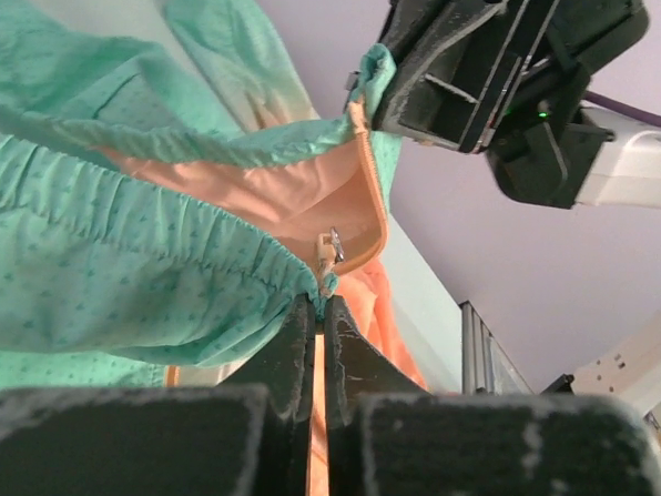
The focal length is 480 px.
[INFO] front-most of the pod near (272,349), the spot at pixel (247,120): no pod in this image
[INFO] jacket position in the image: (21,256)
[INFO] closer one (the spot at pixel (436,344), the spot at pixel (336,333)): spot at pixel (336,333)
